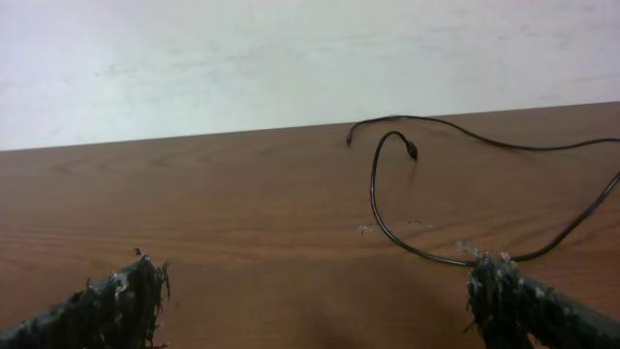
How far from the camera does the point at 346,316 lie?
26.6 cm

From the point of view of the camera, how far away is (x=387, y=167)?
18.19 inches

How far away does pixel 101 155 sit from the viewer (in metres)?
0.612

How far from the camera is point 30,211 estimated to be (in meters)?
0.463

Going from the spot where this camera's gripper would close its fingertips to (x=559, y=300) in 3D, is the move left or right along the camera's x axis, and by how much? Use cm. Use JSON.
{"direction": "right", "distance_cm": 5.4}

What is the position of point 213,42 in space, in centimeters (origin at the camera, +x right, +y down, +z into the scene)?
(-16.5, -23.1, 55.3)

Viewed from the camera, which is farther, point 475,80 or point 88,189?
point 475,80

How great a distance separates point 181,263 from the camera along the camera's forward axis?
13.45 inches

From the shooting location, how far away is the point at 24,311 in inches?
12.11

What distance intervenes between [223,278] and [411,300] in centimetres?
18.1

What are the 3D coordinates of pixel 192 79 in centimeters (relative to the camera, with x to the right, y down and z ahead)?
(-21.6, -17.5, 59.0)

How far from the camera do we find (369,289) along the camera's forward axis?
0.288 m

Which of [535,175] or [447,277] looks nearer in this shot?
[447,277]

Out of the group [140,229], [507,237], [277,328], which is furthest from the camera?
[140,229]

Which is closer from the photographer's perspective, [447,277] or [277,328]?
[277,328]

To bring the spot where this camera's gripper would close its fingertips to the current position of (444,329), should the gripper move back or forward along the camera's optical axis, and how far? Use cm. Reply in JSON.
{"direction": "forward", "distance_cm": 15.3}

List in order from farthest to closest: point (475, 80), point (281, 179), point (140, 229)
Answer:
point (475, 80)
point (281, 179)
point (140, 229)

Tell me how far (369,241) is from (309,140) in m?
0.271

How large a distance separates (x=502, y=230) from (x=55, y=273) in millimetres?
491

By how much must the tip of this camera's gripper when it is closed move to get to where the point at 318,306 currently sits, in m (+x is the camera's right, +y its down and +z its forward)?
(0.010, 0.084, 0.183)

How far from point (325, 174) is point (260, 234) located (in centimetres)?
14.5

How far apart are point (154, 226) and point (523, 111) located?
646 millimetres

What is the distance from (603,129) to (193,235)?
24.59 inches

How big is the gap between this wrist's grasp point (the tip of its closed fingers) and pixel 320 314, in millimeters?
197

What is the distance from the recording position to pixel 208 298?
0.980ft

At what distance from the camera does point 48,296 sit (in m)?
0.321

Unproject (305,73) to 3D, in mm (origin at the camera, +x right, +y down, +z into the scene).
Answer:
(-3, -180, 570)
